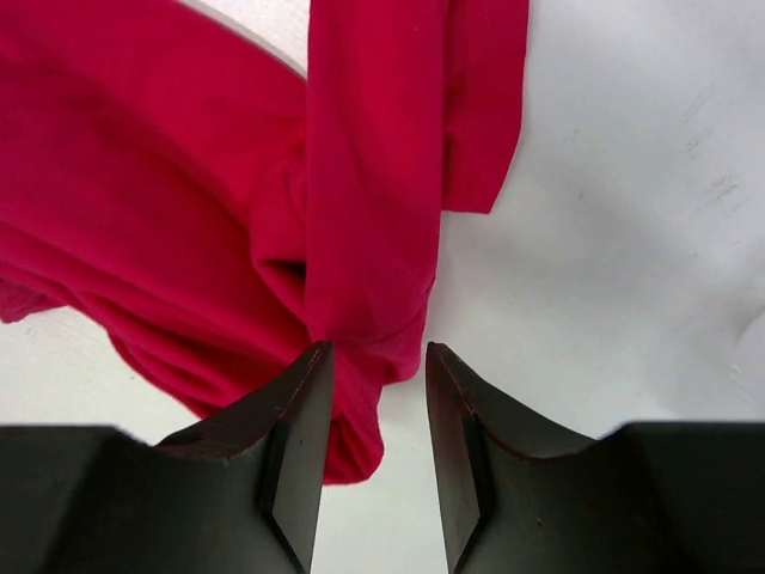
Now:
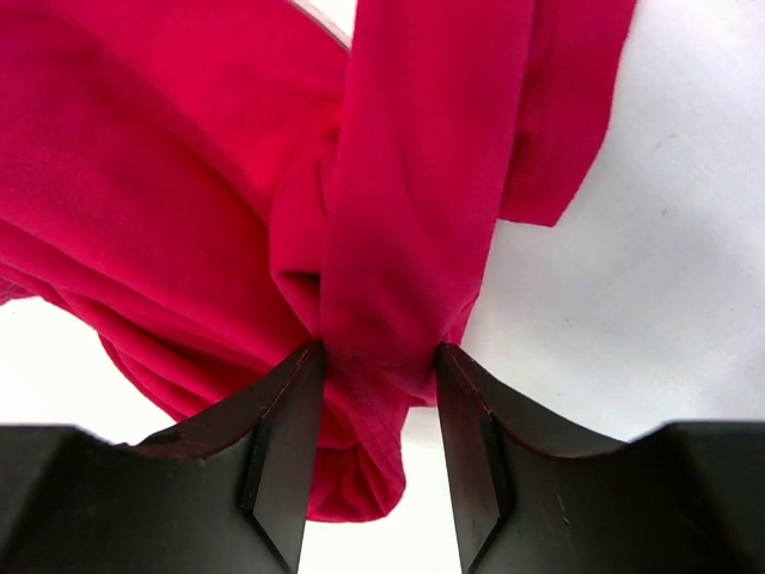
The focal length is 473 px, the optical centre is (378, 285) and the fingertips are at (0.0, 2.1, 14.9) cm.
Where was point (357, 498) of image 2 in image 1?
[341, 462]
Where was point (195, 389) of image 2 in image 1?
[195, 371]
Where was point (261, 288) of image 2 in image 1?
[246, 281]
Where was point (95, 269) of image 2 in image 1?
[105, 271]
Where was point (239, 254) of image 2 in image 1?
[228, 250]
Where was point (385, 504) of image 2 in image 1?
[366, 468]
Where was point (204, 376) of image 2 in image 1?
[203, 360]
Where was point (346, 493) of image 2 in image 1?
[331, 458]
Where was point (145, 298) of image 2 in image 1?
[151, 290]
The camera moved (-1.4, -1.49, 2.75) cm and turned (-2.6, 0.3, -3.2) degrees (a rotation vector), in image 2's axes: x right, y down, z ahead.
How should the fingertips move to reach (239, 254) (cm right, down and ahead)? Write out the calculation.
Same point in image 1: (228, 250)
Lens distortion: small
With the camera's turn undone = (228, 250) rotated by (2.6, -0.3, 3.2) degrees = (227, 220)
Disparity in y = 220 - 254 = -34 px
Pixels from centre = 220 - 285 = -65 px
Depth = (focal length * move down - pixels from centre * move ahead) / disparity = (473 * (-1.49) - (-65) * 2.75) / (-34) = (-704.77 - (-178.75)) / (-34) = -526.02 / (-34) = 15.5 cm
Right of the camera = (x - centre x) * depth / focal length = (239 - 378) * 15.5 / 473 = -4.6 cm
Down from the camera = (y - centre y) * depth / focal length = (254 - 285) * 15.5 / 473 = -1.0 cm
Offset = (right, down, depth) - fingertips = (-4.6, -1.0, 15.5) - (0.0, 2.1, 14.9) = (-4.6, -3.1, 0.6) cm
Would the fingertips close on that exact spot? no
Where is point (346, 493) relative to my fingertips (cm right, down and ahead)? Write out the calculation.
Same point in image 1: (331, 458)
Lens distortion: small
With the camera's turn undone = (331, 458) rotated by (2.6, -0.3, 3.2) degrees = (320, 431)
Disparity in y = 431 - 493 = -62 px
Pixels from centre = 431 - 285 = 146 px
Depth = (focal length * move down - pixels from centre * move ahead) / disparity = (473 * (-1.49) - 146 * 2.75) / (-62) = (-704.77 - 401.5) / (-62) = -1106.27 / (-62) = 17.8 cm
Right of the camera = (x - centre x) * depth / focal length = (346 - 378) * 17.8 / 473 = -1.2 cm
Down from the camera = (y - centre y) * depth / focal length = (493 - 285) * 17.8 / 473 = 7.8 cm
Offset = (right, down, depth) - fingertips = (-1.2, 7.8, 17.8) - (0.0, 2.1, 14.9) = (-1.2, 5.7, 2.9) cm
Would the fingertips close on that exact spot? no
